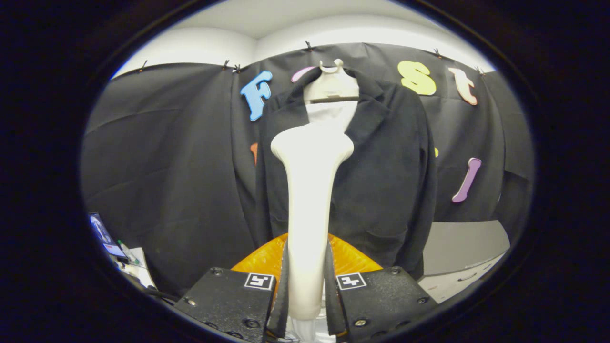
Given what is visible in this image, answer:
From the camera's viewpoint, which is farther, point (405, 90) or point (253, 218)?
point (253, 218)

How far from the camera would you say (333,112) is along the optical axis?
0.957ft

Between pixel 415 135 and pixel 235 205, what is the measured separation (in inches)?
39.57

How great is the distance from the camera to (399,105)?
0.249m

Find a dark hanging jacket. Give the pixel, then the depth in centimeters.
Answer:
[386,181], 26.2 centimeters

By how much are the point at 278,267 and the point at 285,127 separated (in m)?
0.301

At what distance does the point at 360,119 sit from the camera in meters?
0.252

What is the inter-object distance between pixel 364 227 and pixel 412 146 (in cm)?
21.2

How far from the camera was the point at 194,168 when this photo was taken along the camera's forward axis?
67.7cm

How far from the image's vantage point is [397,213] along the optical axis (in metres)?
0.261

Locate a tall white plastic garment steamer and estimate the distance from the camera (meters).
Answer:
(310, 190), 0.132 meters

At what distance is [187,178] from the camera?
647mm

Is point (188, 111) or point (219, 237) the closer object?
point (188, 111)

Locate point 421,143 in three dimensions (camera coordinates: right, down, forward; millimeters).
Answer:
(230, -72, 245)

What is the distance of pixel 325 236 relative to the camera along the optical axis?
118 mm

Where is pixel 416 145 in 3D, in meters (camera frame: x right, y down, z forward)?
(0.215, -0.065, 0.247)

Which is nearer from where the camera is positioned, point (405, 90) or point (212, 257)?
point (405, 90)

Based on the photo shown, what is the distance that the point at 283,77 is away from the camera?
0.721 m

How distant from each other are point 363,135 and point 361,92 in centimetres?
11.9
